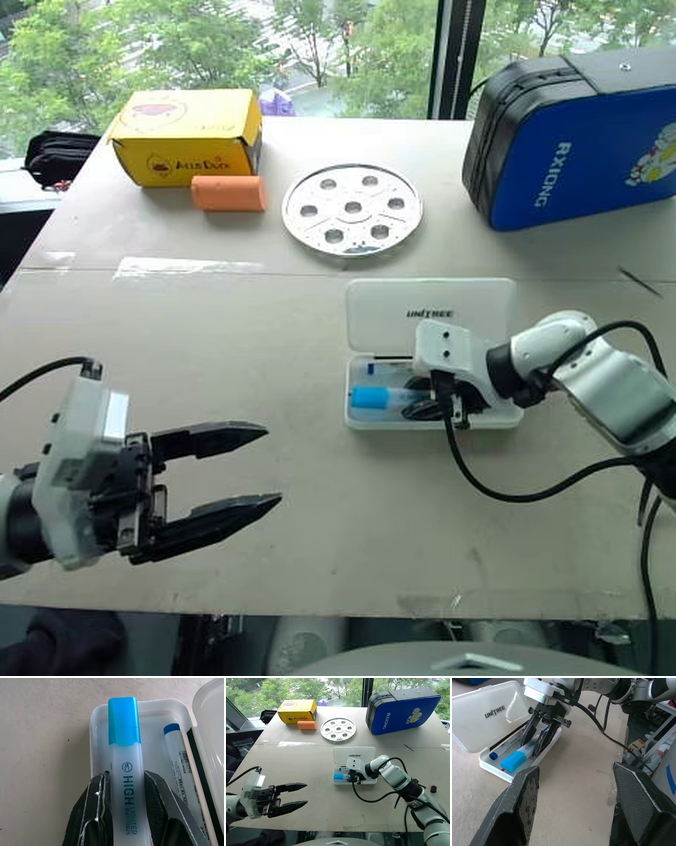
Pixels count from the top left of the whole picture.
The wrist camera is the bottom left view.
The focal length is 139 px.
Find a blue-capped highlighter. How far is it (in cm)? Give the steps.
Position in the image: (122, 730)
Edge pixels: (110, 772), (143, 771)
Span in the image = √((143 - 110)² + (772 - 771)²) = 33 px
Actual span ≈ 2.2 cm
Distance = focal length · actual span / span in the image = 139 · 2.2 / 33 = 9.3 cm
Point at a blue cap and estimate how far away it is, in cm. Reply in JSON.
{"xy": [171, 728], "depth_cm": 11.9}
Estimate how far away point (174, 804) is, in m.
0.06
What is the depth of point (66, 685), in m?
0.16
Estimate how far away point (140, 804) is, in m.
0.08
